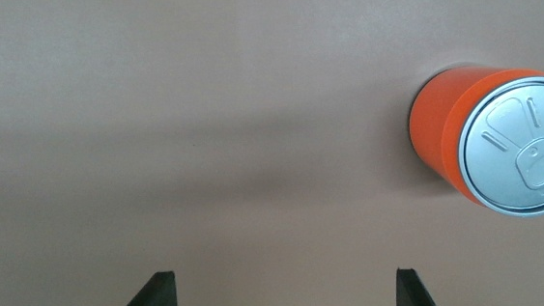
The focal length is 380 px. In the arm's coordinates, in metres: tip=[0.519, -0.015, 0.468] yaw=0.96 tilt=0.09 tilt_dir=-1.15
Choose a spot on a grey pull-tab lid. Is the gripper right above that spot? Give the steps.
Grey pull-tab lid: pixel (530, 146)
Going straight down, the gripper lands at: (314, 122)
Error right in the image: about 0.252 m
Error up in the image: about -0.002 m
Image right, in the arm's axes = (cos(yaw), sin(yaw)) = (cos(0.96), sin(0.96)) = (0.574, 0.819)
Image up, in the arm's axes = (-sin(yaw), cos(yaw)) = (-0.819, 0.574)
Move = error right * image right + error up * image up = 0.252 * (0.574, 0.819) + (-0.002) * (-0.819, 0.574) = (0.146, 0.205) m
Target = tip + move = (0.519, -0.015) + (0.146, 0.205) = (0.665, 0.190) m
Length of the move = sqrt(0.146^2 + 0.205^2) = 0.252 m
Lined up (within 0.02 m)? 0.252 >= 0.02, so no
